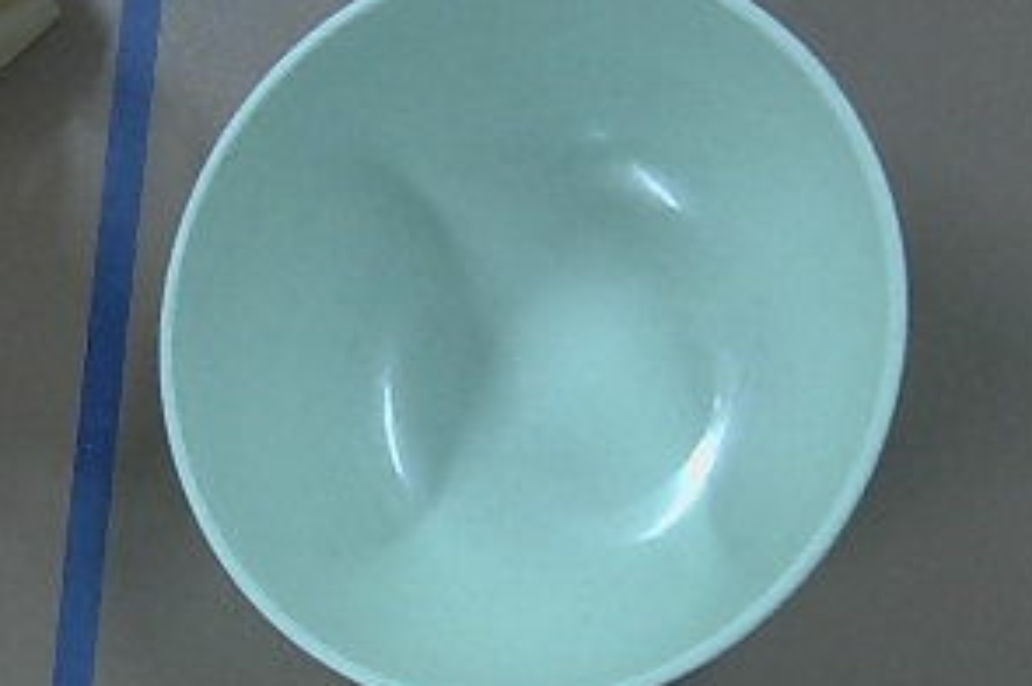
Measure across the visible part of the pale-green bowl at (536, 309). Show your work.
True size ≈ 13.4 cm
Edge pixels: (162, 330), (904, 330)
Apparent size = 904 - 162 = 742 px
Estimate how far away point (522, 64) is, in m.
0.31
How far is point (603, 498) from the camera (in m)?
0.33
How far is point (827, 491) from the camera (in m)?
0.27
